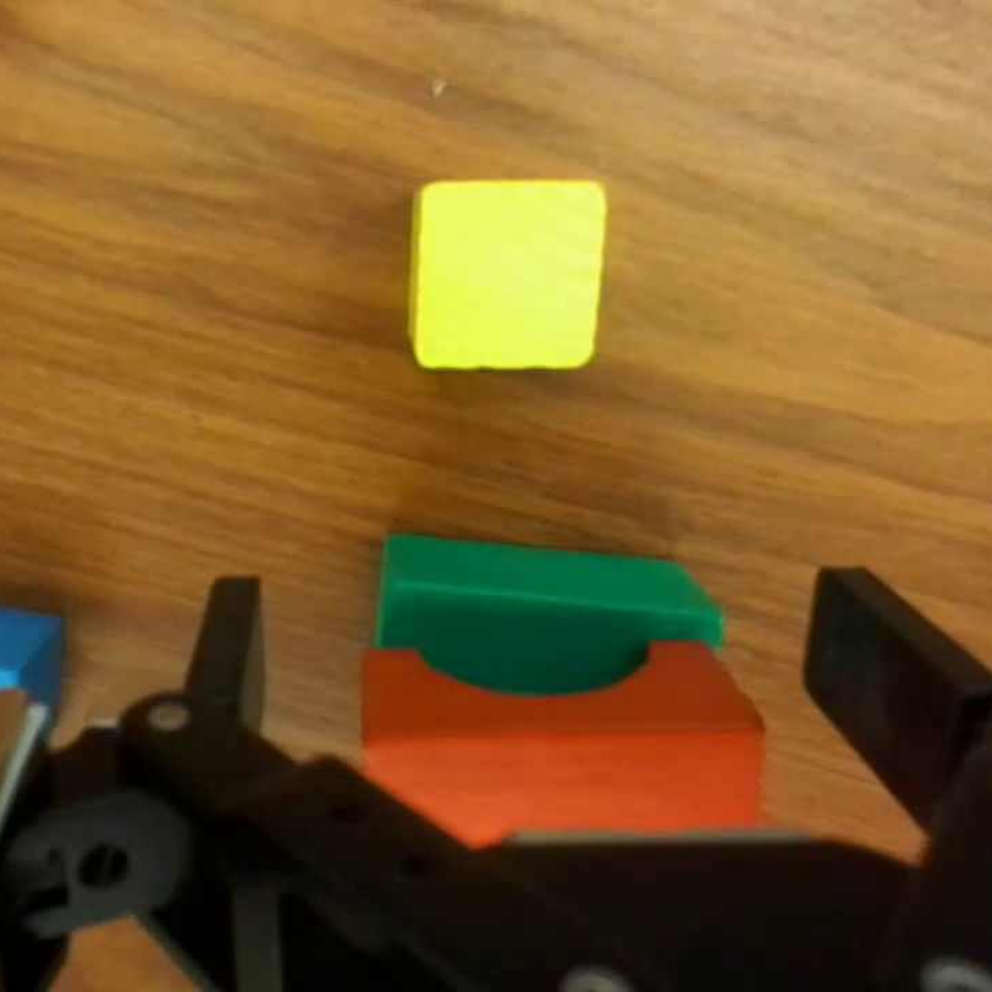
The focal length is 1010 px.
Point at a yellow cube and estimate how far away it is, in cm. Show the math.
Location: (507, 236)
Opposite edges: (412, 274), (600, 274)
Size in the image = 600 − 412 = 188 px
True size ≈ 3.0 cm
Depth = focal length × true size ÷ size in the image = 1010 × 3.0 ÷ 188 = 16.1 cm
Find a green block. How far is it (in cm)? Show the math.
Location: (531, 622)
Opposite edges: (379, 605), (720, 639)
Size in the image = √((720 − 379)² + (639 − 605)²) = 343 px
True size ≈ 6.1 cm
Depth = focal length × true size ÷ size in the image = 1010 × 6.1 ÷ 343 = 18.0 cm
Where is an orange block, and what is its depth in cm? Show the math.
Location: (623, 759)
Opposite edges: (364, 749), (762, 738)
Size in the image = √((762 − 364)² + (749 − 738)²) = 398 px
True size ≈ 6.2 cm
Depth = focal length × true size ÷ size in the image = 1010 × 6.2 ÷ 398 = 15.7 cm
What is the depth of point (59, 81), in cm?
18.4
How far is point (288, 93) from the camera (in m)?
0.18
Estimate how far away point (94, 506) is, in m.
0.21
